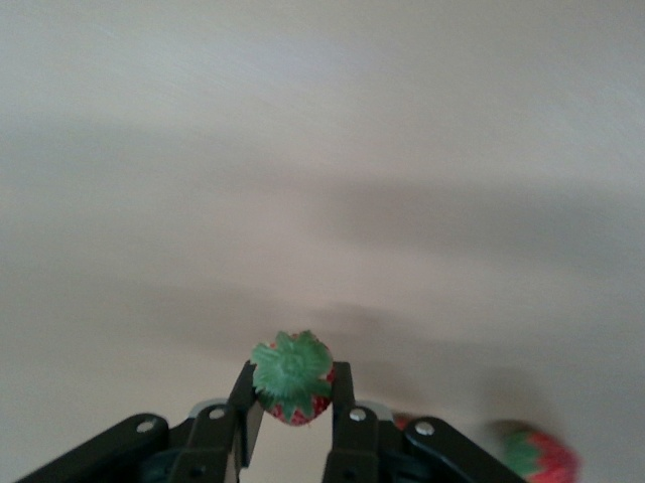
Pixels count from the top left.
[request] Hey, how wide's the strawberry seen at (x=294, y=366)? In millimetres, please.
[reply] around 29 millimetres
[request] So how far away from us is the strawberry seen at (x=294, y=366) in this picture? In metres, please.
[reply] around 0.139 metres
